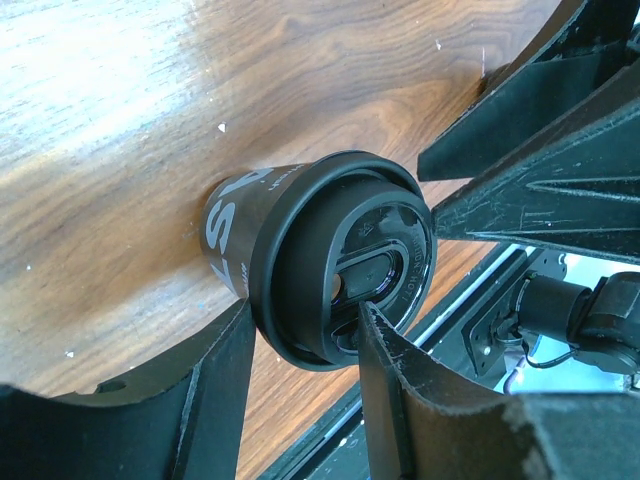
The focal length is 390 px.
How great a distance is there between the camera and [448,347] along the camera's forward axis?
375 mm

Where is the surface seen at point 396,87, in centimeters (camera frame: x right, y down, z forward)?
(5.0, -11.0, 27.5)

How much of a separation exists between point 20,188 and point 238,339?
12.4 centimetres

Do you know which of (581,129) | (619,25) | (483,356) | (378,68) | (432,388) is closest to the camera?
(432,388)

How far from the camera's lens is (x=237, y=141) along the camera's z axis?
21.5cm

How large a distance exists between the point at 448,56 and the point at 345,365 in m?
0.26

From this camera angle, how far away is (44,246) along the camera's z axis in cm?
17.2

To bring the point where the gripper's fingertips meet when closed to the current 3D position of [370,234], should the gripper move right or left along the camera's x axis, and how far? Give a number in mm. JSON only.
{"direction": "right", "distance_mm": 24}

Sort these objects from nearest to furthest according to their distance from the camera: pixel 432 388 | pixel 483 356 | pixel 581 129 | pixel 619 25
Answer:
pixel 432 388 < pixel 581 129 < pixel 619 25 < pixel 483 356

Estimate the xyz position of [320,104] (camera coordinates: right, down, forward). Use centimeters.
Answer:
(-0.4, -8.6, 24.1)

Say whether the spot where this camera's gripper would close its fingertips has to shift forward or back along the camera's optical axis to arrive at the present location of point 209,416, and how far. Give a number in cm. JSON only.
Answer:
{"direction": "back", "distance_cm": 5.9}

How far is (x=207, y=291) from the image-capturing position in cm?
22.3

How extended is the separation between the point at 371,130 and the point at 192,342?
0.21 metres

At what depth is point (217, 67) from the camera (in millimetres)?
200

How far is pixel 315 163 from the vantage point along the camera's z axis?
0.447 ft

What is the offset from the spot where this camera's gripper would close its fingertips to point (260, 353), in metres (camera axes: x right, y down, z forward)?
(-0.035, 0.047, 0.104)

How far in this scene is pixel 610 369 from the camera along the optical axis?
13.45 inches

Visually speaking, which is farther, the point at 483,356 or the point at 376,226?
the point at 483,356

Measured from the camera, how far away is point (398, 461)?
7.1 centimetres

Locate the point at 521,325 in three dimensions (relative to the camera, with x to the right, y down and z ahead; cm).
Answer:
(21.3, 9.0, 42.2)

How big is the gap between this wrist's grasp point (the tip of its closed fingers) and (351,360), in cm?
2.6

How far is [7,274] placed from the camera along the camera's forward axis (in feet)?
0.55

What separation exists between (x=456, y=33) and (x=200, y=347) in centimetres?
30.7

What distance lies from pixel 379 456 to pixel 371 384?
18 mm

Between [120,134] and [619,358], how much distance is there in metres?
0.40

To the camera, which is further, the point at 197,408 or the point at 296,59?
the point at 296,59

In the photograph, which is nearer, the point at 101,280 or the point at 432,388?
the point at 432,388
